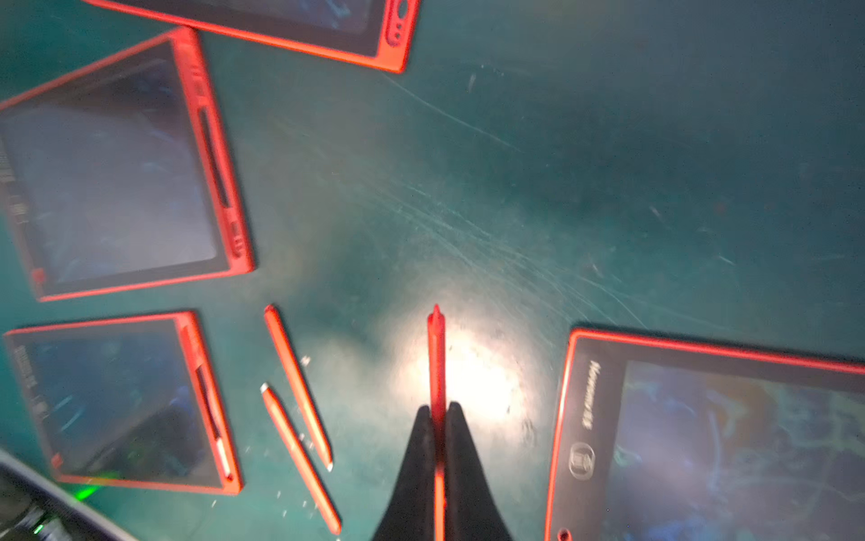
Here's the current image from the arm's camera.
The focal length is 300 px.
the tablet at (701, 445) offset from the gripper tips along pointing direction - 3.8 cm
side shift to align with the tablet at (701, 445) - 13.9 cm right
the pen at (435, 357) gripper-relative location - 0.0 cm right, 2.6 cm up and 0.0 cm forward
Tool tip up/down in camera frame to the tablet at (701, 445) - Down
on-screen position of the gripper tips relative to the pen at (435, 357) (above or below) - Below
